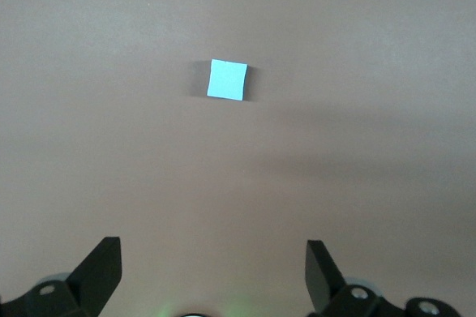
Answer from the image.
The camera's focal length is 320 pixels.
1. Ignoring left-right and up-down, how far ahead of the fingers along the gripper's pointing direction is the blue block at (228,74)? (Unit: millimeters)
365 millimeters ahead.
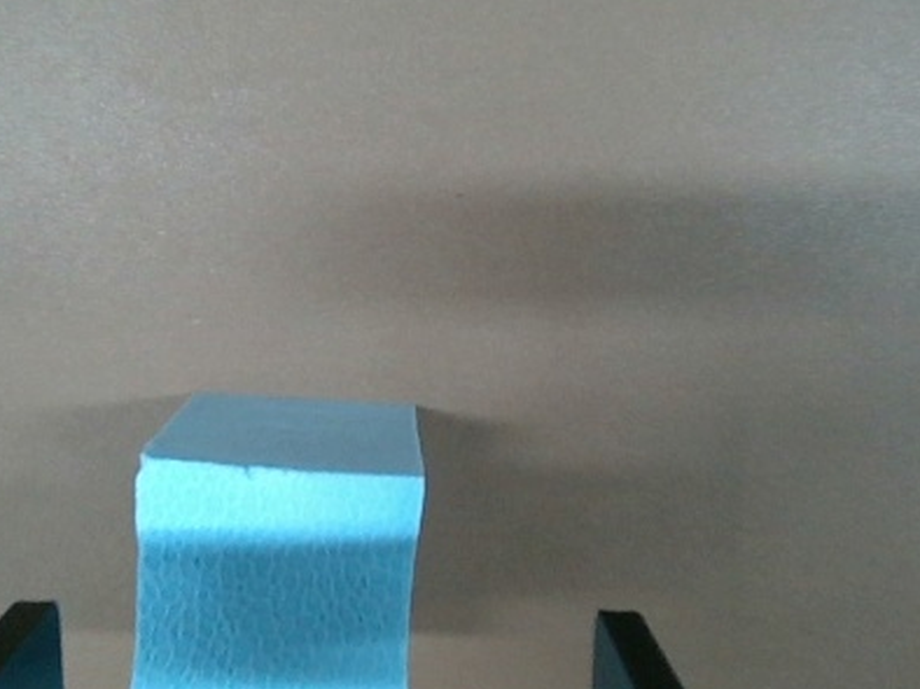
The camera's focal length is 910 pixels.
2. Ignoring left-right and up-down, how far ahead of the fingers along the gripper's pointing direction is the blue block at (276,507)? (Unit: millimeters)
7 millimeters ahead.
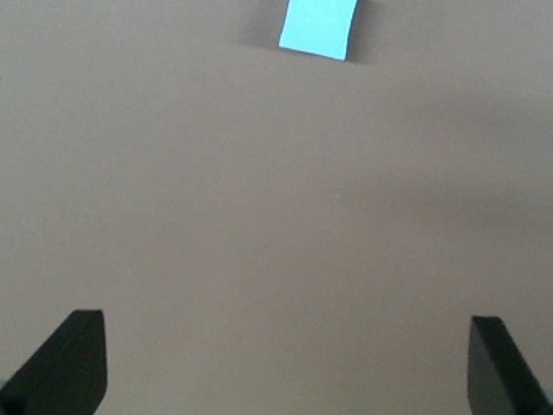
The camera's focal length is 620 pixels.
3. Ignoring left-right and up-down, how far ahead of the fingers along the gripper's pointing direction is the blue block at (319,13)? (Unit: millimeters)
389 millimeters ahead.
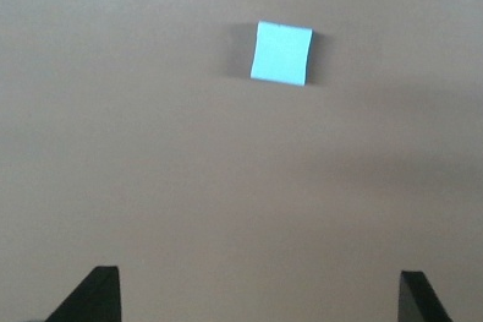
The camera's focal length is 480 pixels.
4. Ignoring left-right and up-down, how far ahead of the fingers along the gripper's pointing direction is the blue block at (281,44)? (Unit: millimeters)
359 millimeters ahead.
